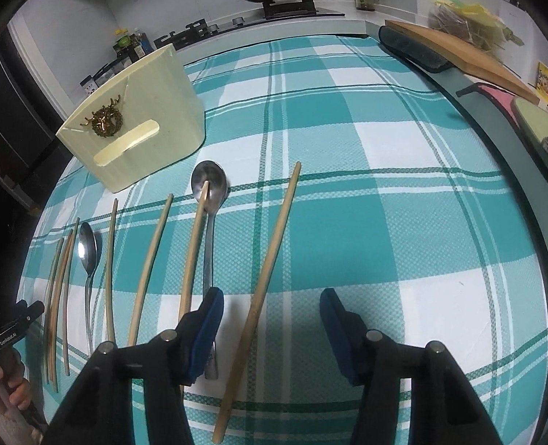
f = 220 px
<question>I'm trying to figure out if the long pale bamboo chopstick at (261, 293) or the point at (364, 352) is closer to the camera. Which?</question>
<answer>The point at (364, 352).</answer>
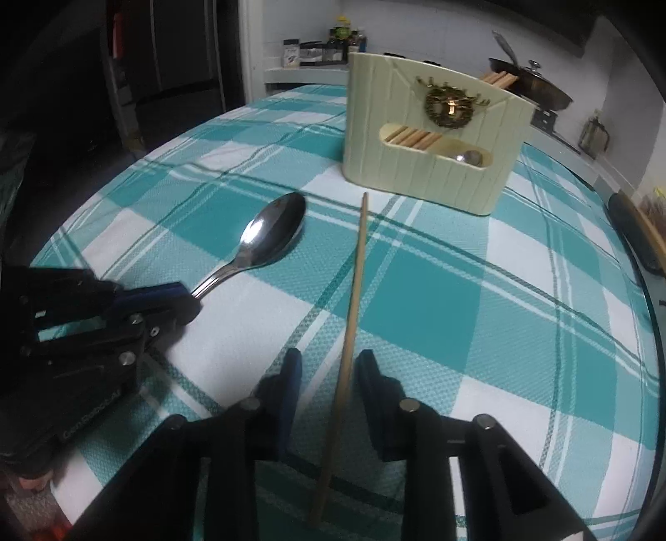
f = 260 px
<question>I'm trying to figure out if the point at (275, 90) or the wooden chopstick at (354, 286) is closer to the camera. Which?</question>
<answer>The wooden chopstick at (354, 286).</answer>
